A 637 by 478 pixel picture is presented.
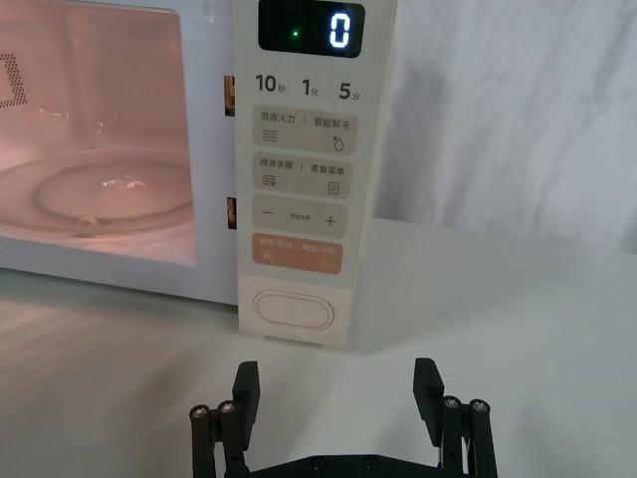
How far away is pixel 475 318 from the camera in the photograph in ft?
1.17

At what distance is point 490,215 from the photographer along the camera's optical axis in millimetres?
590

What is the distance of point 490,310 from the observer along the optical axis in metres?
0.37

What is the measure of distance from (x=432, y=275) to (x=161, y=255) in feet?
0.87

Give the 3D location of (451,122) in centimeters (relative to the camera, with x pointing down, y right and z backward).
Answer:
(-16.4, 18.6, -54.3)

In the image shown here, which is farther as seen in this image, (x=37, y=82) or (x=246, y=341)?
(x=37, y=82)

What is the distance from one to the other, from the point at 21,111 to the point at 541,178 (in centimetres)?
68.4

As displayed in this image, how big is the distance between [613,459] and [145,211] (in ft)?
1.34

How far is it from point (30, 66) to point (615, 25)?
2.304ft

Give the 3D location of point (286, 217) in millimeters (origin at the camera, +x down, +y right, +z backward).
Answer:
(-15, -20, -244)

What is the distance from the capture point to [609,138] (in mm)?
518

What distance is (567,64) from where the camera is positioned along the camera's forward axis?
491 millimetres

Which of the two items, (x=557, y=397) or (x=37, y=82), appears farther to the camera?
(x=37, y=82)

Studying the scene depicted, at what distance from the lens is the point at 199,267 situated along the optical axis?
0.984 feet

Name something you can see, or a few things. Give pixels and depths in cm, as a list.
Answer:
- display (338, 30): 19.3 cm
- button (292, 312): 27.9 cm

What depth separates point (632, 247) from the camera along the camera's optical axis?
57.5cm

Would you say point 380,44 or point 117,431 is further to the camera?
point 117,431

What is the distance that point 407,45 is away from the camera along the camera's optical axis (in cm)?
51.1
